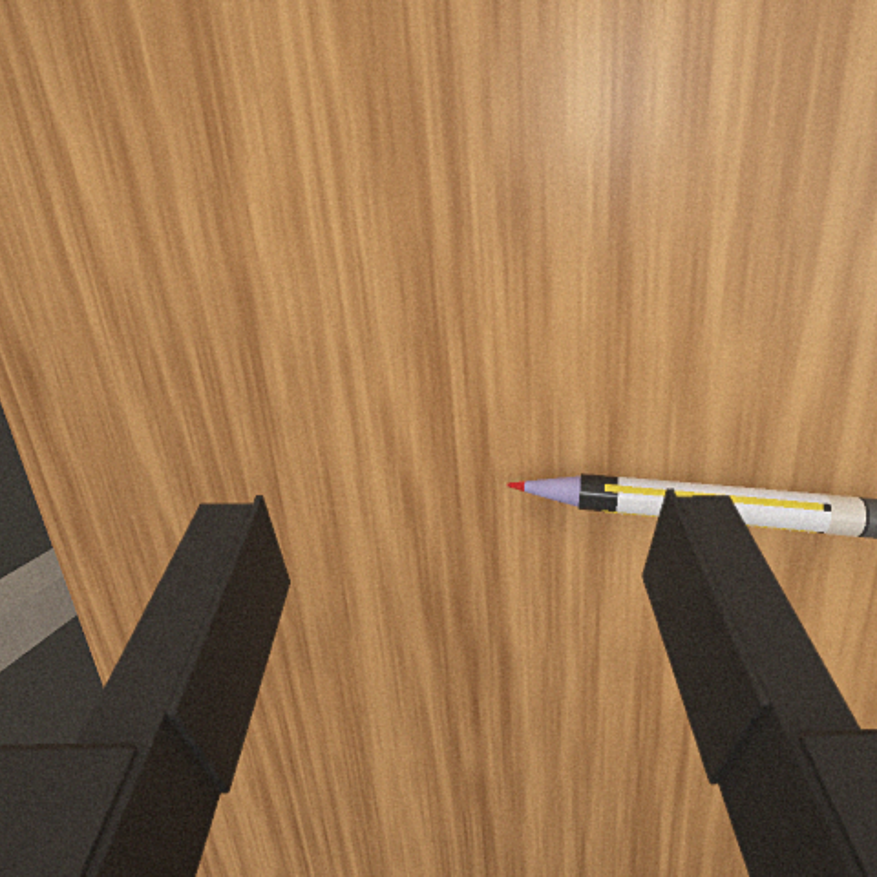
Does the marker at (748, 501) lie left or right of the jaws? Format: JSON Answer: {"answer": "right"}
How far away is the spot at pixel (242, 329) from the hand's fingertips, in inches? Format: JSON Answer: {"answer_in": 5.2}
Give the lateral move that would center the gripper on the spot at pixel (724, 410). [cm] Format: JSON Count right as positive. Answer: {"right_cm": 7.6}
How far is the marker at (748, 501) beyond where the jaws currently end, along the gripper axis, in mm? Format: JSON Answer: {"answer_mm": 51}
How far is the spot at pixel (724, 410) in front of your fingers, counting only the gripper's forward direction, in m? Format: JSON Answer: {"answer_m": 0.069}
